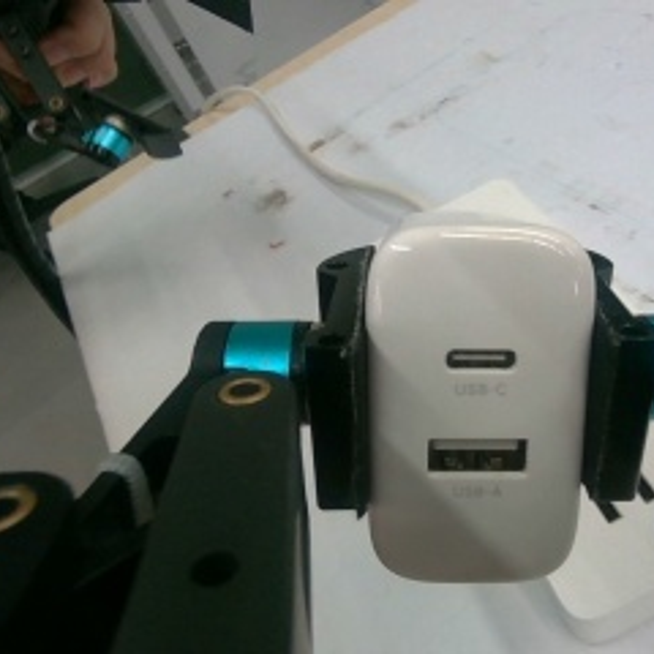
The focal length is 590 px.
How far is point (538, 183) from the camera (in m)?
0.360
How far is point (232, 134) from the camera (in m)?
0.534
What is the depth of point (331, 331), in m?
0.086
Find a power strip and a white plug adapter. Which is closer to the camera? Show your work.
Power strip: pixel (609, 584), depth ≈ 18.2 cm
White plug adapter: pixel (480, 282), depth ≈ 8.7 cm
Comparison: 8.7 < 18.2
Closer: white plug adapter
